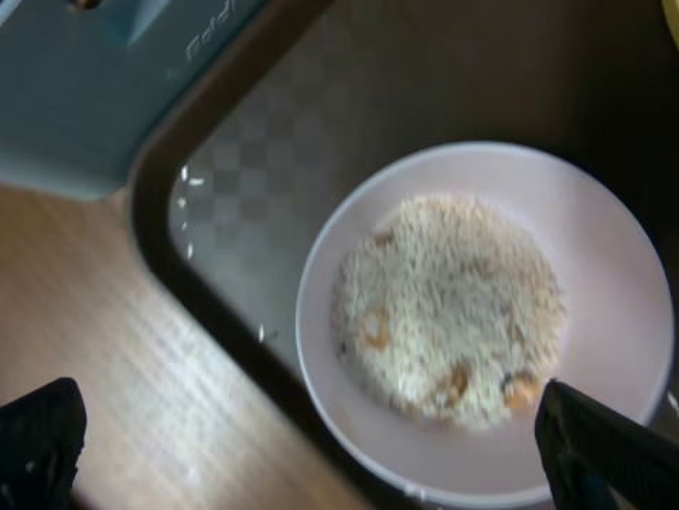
[INFO] distance camera to the surface at [85, 220] (centimeters): 21.2
[INFO] sensor-to-surface at [33, 275] distance (centimeters): 21.5
[INFO] depth to the surface at [248, 235] (centimeters): 20.5
[INFO] the surface at [34, 427] camera range (centimeters): 7.6
[INFO] the surface at [461, 61] / the surface at [676, 57] distance (centimeters): 8.4
[INFO] distance from the surface at [33, 275] to the surface at [85, 220] (centimeters): 3.9
[INFO] Euclidean the surface at [34, 427]–the surface at [434, 444] (centimeters): 14.4
